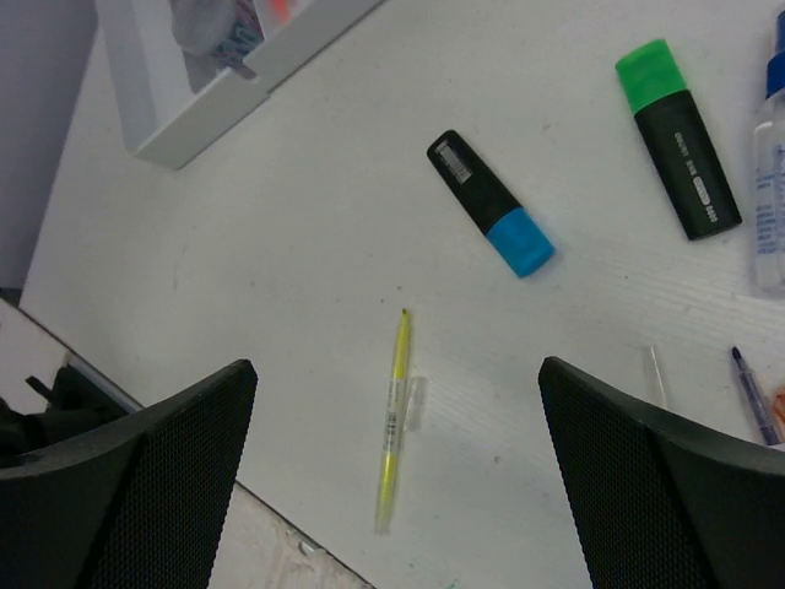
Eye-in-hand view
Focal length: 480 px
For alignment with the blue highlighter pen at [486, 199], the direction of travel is right.
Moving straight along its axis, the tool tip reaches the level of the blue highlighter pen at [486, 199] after 14.4 cm.
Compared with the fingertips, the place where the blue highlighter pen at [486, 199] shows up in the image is higher.
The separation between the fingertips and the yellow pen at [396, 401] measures 16.8 cm.
